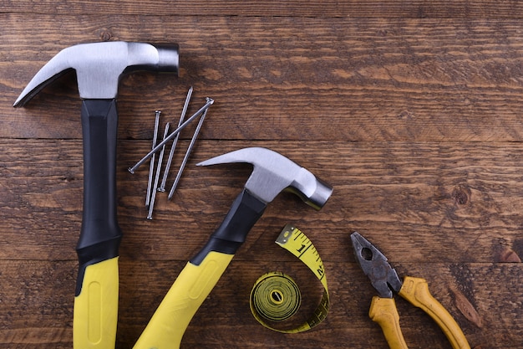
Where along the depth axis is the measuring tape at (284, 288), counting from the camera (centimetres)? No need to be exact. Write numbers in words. sixty-four centimetres
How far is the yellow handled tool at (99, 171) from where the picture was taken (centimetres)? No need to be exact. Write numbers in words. sixty-two centimetres
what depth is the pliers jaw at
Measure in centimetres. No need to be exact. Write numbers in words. sixty-five centimetres
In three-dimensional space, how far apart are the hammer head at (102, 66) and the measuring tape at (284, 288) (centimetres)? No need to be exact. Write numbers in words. twenty-three centimetres
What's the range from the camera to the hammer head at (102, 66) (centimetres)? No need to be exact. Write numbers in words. sixty-three centimetres
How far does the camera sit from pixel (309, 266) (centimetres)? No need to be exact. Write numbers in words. sixty-five centimetres
